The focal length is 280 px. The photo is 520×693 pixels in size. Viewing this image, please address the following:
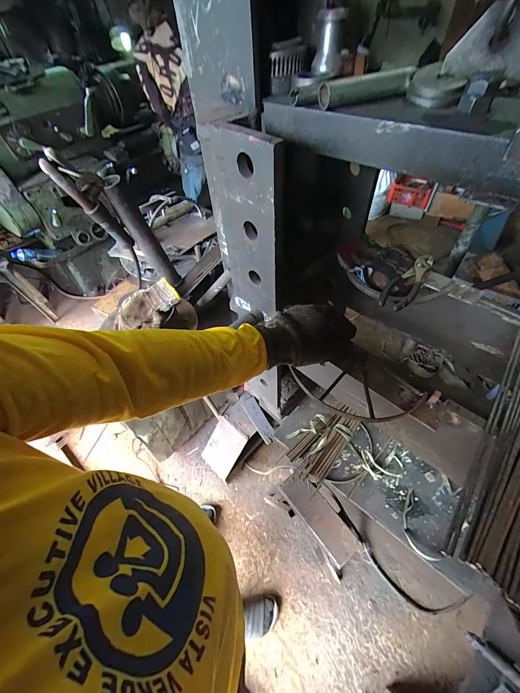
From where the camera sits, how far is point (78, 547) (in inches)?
7.92

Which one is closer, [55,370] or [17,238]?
[55,370]

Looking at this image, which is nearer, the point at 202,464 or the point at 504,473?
the point at 504,473

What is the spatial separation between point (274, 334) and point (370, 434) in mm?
722

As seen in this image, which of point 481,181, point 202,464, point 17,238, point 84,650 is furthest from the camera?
point 17,238

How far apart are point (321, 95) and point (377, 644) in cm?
143.6

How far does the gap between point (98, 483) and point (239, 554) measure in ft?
3.57

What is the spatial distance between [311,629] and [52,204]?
236.9 centimetres

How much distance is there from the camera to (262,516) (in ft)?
3.85

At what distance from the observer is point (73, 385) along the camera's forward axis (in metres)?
0.25

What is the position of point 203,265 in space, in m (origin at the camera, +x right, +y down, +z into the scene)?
(-0.168, -0.242, 0.850)

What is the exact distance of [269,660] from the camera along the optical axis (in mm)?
915

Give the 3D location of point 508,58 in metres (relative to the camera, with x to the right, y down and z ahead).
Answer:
(0.239, -0.276, 0.273)

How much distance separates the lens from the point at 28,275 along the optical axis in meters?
2.10

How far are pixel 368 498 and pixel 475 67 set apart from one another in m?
0.93

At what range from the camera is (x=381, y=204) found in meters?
2.38

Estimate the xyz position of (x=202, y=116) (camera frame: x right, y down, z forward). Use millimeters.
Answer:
(-91, -365, 452)

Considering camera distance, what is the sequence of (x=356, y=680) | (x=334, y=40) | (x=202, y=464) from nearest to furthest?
(x=334, y=40)
(x=356, y=680)
(x=202, y=464)

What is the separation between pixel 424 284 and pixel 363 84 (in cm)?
35.9

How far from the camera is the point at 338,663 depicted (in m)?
0.91

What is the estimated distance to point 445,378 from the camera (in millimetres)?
1439

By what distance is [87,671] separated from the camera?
6.24 inches

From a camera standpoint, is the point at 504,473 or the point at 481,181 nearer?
the point at 481,181
